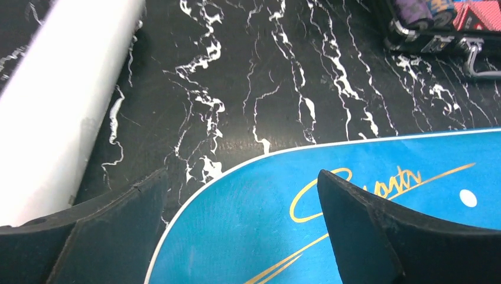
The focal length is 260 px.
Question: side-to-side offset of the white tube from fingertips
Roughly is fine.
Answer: 13 cm left

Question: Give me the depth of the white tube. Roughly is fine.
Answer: 18 cm

